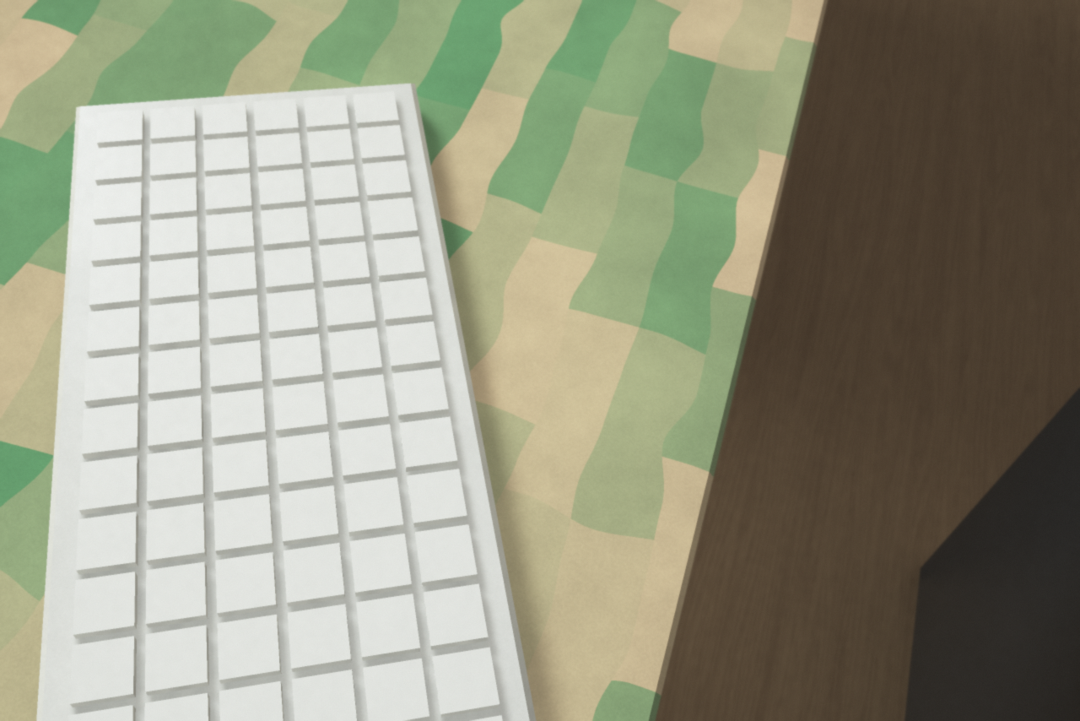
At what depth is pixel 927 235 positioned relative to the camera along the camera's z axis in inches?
55.89

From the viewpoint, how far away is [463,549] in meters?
0.316

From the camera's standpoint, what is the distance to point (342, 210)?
0.388 metres

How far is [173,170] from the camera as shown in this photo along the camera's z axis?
39.2cm

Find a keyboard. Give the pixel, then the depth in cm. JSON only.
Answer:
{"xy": [268, 427], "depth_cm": 33.8}

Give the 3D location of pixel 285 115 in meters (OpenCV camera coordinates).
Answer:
(-0.097, -0.094, 0.413)

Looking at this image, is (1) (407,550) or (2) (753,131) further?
(2) (753,131)

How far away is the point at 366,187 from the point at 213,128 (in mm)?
65

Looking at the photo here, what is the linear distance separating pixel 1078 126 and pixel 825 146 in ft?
1.288

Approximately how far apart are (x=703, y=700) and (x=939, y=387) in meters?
0.493

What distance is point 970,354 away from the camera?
1.311 meters

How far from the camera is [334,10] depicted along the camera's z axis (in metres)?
0.477

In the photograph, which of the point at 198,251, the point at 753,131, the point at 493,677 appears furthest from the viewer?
the point at 753,131

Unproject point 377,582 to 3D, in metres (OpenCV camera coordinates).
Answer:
(-0.046, 0.063, 0.308)

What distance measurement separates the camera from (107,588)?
0.301m

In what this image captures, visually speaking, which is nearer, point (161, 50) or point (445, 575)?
point (445, 575)

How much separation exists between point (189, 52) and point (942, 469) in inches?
39.38

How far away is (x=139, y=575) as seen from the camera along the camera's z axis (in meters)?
0.307
